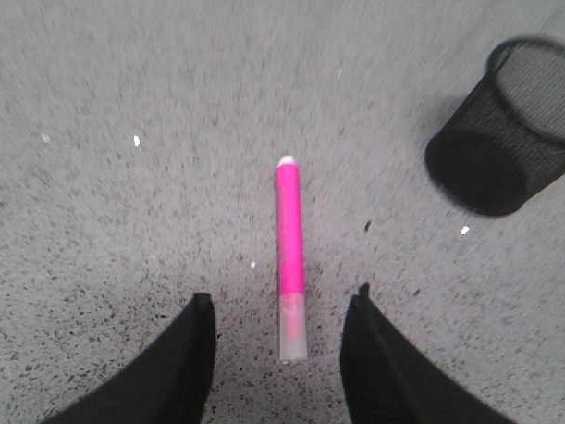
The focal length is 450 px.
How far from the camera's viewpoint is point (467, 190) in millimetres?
330

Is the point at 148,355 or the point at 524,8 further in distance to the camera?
the point at 524,8

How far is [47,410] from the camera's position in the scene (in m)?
0.234

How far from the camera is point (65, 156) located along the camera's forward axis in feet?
0.980

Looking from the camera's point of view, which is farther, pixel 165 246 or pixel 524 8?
pixel 524 8

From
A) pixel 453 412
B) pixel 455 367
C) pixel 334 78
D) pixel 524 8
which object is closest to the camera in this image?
pixel 453 412

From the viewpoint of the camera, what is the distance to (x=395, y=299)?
0.295 m

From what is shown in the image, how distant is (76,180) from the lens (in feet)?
0.959

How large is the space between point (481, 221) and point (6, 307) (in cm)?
31.0

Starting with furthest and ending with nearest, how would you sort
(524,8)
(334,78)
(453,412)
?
(524,8), (334,78), (453,412)

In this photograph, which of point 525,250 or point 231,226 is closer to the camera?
point 231,226

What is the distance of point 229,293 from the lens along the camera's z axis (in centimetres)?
27.8

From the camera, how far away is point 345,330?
0.114 m

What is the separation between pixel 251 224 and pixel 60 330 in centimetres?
12.4

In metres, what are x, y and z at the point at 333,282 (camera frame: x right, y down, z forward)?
(0.033, 0.045, 0.293)

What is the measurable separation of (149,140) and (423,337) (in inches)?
8.75

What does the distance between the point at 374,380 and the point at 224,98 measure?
290 millimetres

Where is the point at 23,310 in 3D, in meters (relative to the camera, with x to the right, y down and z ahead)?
(-0.141, 0.053, 0.253)

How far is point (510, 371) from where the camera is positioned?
287mm

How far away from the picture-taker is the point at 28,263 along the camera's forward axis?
264mm

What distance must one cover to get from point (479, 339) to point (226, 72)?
0.262m

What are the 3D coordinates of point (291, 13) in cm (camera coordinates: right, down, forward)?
(0.8, -17.8, 40.6)

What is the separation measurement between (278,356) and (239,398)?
31 millimetres
